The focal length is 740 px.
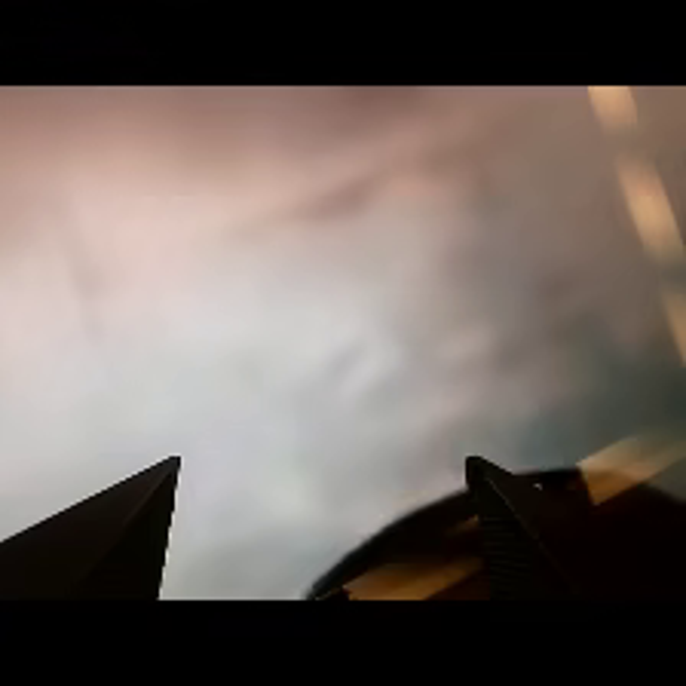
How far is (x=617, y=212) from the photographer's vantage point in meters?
0.397

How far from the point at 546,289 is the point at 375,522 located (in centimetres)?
15.0

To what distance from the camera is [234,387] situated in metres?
0.344

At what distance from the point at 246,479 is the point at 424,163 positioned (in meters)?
0.179

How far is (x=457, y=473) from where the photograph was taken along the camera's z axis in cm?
36.9

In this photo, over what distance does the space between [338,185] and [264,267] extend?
0.055 meters

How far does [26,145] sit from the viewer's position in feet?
1.071

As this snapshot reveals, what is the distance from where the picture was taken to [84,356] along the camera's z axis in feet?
1.078

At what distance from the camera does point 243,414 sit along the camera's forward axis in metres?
0.344

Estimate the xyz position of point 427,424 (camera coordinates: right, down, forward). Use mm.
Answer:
(53, 34, 366)

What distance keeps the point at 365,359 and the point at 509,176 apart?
124 millimetres

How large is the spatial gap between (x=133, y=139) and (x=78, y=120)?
2.5 cm

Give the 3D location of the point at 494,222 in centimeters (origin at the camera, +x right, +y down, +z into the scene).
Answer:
(9.0, -6.9, 37.9)

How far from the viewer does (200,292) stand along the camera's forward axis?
0.342m

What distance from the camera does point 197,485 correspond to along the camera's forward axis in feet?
1.108

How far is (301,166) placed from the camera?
35.5 centimetres

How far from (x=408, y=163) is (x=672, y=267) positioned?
0.160 metres

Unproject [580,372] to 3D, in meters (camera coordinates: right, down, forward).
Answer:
(0.138, 0.009, 0.388)
